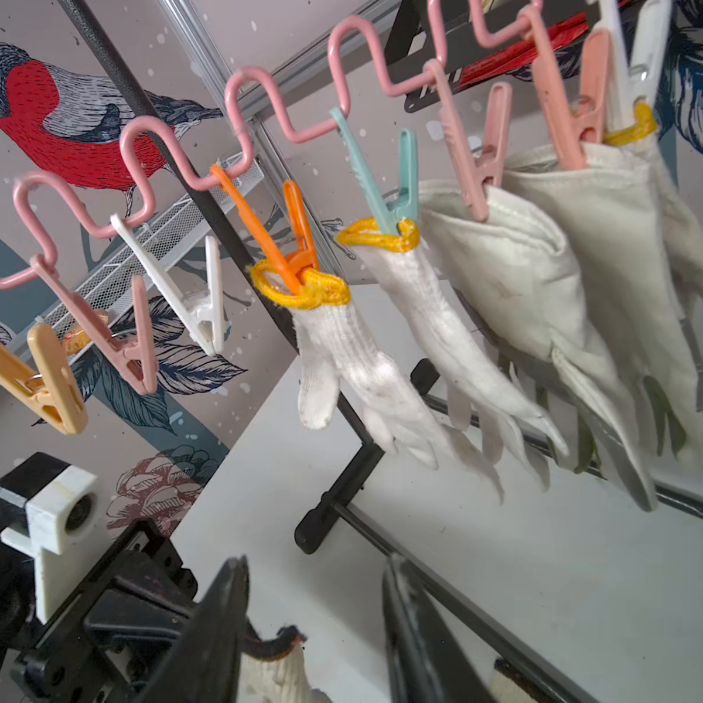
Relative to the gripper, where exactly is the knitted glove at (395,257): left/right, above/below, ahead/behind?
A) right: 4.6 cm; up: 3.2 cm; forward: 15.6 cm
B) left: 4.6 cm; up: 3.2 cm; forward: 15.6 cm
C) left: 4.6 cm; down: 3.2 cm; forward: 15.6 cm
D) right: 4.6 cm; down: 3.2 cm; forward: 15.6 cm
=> A)
